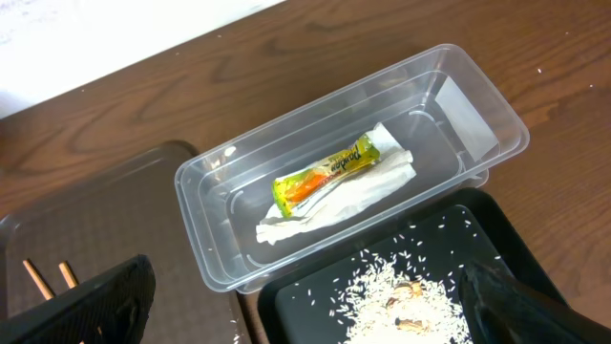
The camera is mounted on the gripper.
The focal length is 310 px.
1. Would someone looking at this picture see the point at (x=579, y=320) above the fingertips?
No.
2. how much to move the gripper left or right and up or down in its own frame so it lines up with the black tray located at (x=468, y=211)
Move 7.4 in right and 4.7 in down.
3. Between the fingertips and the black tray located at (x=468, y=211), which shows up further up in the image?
The black tray located at (x=468, y=211) is further up in the image.
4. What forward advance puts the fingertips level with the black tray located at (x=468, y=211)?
9.1 in more.
